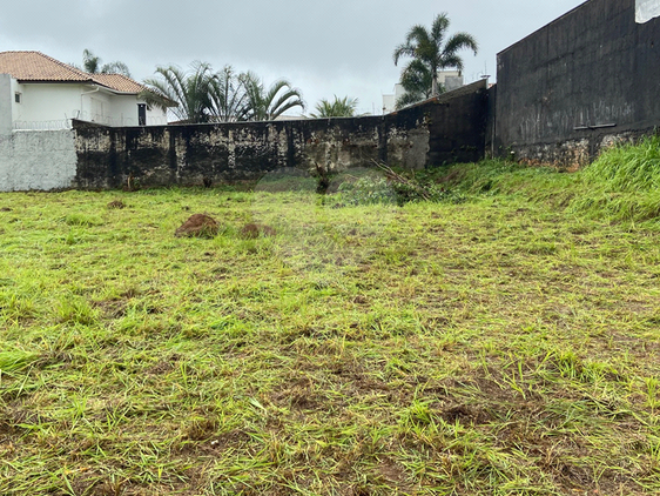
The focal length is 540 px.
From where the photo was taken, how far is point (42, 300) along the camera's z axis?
3.49 metres

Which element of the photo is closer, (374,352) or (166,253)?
(374,352)

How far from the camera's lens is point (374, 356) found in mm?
2663

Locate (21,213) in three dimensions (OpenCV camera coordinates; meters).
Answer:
(-5.00, -0.56, 8.74)

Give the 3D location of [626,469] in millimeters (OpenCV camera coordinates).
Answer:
(947, 706, 1774)

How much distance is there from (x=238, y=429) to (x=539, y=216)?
5.96m

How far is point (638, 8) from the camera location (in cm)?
780

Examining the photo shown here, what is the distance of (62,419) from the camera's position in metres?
2.07

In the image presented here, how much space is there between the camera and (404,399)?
2.24m

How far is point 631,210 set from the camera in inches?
246

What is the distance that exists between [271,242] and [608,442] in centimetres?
401

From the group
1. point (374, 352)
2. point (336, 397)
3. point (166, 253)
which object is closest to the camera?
point (336, 397)

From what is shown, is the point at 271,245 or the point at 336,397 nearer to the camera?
the point at 336,397

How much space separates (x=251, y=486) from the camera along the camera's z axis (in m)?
1.71

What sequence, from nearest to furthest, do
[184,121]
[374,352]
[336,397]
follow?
[336,397]
[374,352]
[184,121]

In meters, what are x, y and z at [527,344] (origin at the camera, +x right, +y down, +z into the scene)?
(1.00, 0.49, 2.77)

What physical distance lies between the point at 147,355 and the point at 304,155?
440 inches

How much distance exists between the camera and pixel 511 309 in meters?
3.39

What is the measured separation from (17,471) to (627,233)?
568 centimetres

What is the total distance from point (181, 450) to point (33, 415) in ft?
2.19

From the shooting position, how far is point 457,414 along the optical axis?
2117 mm

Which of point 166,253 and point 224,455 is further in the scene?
point 166,253

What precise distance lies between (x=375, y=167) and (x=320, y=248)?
8.08 metres
